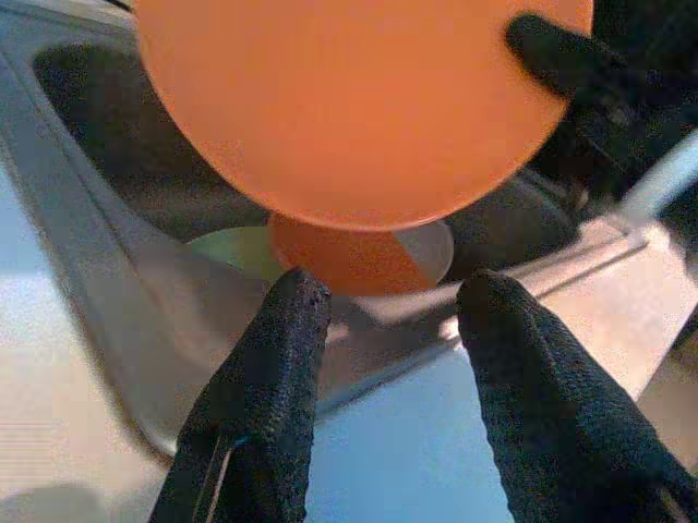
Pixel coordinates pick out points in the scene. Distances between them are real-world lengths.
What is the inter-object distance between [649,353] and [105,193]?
0.359 meters

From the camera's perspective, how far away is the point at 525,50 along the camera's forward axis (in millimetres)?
200

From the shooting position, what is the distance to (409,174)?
0.647ft

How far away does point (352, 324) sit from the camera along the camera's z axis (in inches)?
7.52

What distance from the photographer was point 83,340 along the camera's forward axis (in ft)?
0.451

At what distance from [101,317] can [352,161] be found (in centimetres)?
11.5

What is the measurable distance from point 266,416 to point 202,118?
0.496ft

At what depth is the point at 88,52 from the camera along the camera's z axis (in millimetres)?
357

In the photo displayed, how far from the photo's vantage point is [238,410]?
6.3cm

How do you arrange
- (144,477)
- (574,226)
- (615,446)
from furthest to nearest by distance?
(574,226)
(144,477)
(615,446)

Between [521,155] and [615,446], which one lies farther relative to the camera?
[521,155]

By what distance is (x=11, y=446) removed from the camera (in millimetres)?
108

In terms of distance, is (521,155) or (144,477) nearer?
(144,477)

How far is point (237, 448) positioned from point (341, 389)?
0.102m

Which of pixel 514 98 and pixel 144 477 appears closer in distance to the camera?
pixel 144 477

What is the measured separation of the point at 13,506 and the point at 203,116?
142 millimetres

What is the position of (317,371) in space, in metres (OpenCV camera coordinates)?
(-0.007, 0.020, 0.084)

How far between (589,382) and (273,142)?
0.518 feet

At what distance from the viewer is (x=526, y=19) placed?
0.201m

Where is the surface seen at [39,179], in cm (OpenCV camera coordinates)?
(-13.8, -3.8, 19.2)

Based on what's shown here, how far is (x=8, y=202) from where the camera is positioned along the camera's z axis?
0.578ft

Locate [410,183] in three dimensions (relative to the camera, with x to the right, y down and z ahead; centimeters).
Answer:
(2.6, -3.6, 19.5)

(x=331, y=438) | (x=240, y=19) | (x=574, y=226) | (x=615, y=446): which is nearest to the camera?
(x=615, y=446)
